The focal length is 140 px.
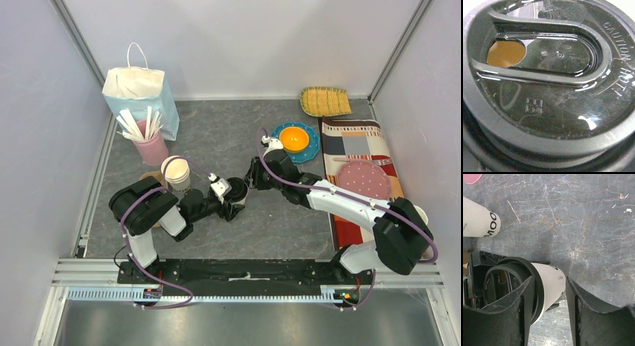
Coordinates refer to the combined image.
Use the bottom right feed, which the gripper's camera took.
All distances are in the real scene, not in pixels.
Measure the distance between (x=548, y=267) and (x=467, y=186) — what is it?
1.209ft

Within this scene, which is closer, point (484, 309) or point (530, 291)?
point (484, 309)

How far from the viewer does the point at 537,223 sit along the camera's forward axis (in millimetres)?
291

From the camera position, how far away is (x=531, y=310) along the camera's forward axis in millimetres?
119

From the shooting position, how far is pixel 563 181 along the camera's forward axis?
0.264 m

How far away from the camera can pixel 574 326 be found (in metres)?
0.092

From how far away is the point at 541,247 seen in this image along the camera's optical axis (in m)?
0.287

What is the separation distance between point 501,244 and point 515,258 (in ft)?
0.613

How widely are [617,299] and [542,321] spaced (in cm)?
15.4

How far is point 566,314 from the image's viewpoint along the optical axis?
262 mm

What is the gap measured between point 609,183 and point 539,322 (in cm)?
28.9

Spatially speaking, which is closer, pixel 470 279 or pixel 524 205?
pixel 470 279

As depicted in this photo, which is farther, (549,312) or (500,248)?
(500,248)

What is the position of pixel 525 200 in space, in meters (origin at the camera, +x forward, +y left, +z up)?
(0.305, 0.051, 0.130)

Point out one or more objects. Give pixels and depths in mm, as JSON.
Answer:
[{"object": "takeout coffee", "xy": [550, 279], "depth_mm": 190}]

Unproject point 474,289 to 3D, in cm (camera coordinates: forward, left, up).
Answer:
(17.6, 9.4, -3.7)

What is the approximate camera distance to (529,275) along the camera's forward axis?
0.511 feet

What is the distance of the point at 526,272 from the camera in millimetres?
156
